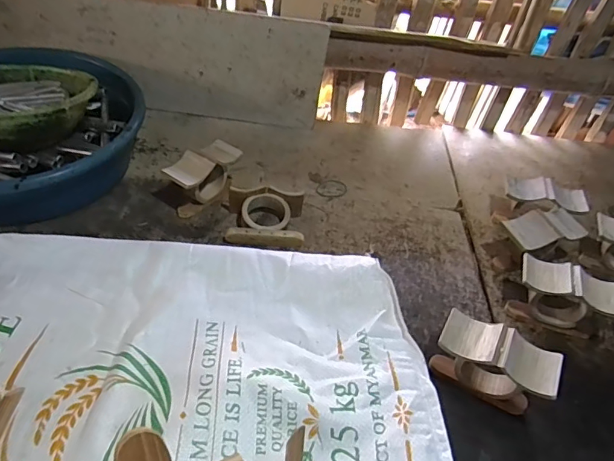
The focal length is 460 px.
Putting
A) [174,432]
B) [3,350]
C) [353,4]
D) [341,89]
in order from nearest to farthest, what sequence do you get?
[174,432] < [3,350] < [353,4] < [341,89]

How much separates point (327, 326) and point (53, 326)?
0.995 feet

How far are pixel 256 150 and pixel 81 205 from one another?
293 millimetres

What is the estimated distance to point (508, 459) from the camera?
45.0 cm

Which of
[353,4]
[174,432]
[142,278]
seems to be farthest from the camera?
[353,4]

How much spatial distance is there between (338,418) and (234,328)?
15.3 cm

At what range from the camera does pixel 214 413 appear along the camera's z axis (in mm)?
436

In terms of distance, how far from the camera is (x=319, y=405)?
45.1 cm

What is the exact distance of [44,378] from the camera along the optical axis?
458 millimetres

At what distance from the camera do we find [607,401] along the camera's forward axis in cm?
50.5

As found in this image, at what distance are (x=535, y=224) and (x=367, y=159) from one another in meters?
0.309

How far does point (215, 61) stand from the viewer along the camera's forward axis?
78.5 centimetres

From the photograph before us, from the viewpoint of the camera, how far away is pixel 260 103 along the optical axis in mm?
838

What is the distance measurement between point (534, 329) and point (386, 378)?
0.732ft

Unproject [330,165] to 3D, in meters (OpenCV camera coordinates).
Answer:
(0.040, -0.112, 0.796)

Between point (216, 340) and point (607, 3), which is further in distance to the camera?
point (607, 3)

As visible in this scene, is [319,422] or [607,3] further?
[607,3]

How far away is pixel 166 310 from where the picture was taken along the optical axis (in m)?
0.528

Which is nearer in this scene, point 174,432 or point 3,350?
point 174,432

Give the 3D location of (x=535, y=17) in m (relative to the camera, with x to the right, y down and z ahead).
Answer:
(0.378, -0.352, 0.758)

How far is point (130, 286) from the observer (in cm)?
55.0

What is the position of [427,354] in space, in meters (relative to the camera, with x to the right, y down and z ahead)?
(0.136, 0.140, 0.518)

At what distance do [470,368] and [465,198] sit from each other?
0.342m
